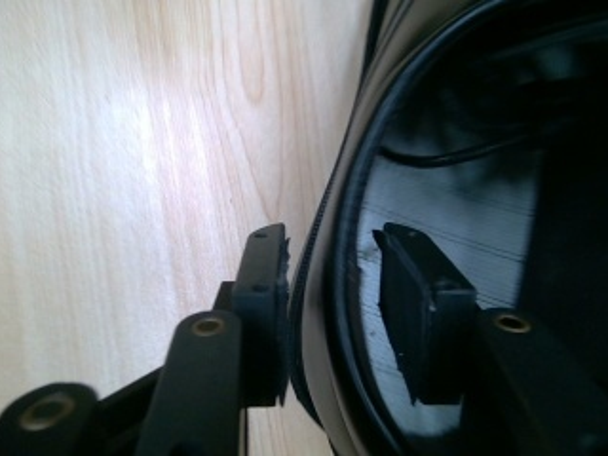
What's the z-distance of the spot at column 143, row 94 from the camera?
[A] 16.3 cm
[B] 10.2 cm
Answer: [A]
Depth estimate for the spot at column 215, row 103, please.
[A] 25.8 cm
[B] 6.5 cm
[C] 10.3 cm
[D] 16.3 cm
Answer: [D]
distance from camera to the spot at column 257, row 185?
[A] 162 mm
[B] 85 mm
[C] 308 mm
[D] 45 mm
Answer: [A]
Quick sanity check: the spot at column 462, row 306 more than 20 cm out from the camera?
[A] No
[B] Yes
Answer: [A]
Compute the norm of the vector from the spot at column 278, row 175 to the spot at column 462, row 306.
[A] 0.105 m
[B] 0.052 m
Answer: [A]
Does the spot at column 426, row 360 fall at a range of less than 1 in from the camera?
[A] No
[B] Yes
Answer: [A]
